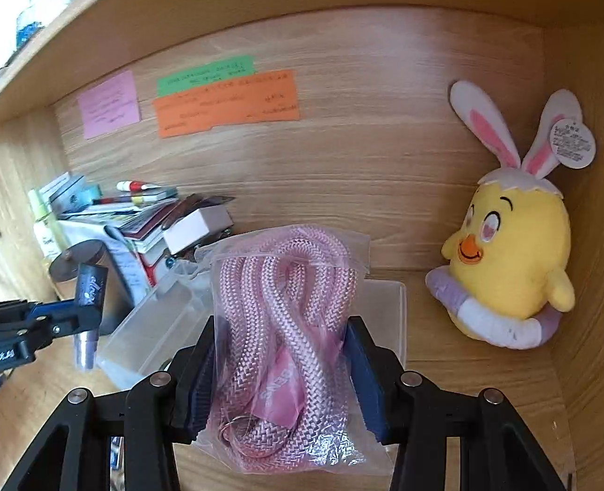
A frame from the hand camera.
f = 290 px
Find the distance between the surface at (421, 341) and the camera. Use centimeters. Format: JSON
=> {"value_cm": 28.7}
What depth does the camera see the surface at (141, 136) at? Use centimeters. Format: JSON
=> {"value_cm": 37.2}
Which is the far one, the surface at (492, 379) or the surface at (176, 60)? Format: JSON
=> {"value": "surface at (176, 60)"}
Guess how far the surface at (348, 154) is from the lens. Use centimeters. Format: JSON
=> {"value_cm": 33.5}
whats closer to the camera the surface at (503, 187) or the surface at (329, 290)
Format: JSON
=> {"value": "surface at (329, 290)"}
